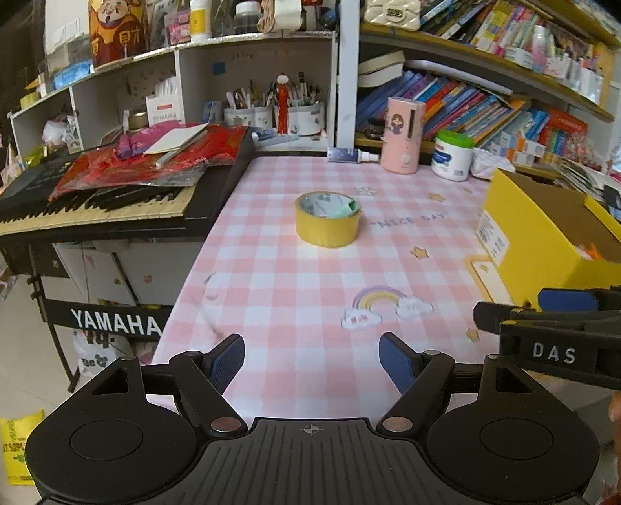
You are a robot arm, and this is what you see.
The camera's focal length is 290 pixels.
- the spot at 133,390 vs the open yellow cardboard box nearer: The spot at 133,390
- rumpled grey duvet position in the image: No rumpled grey duvet visible
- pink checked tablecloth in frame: Yes
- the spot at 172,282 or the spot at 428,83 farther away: The spot at 172,282
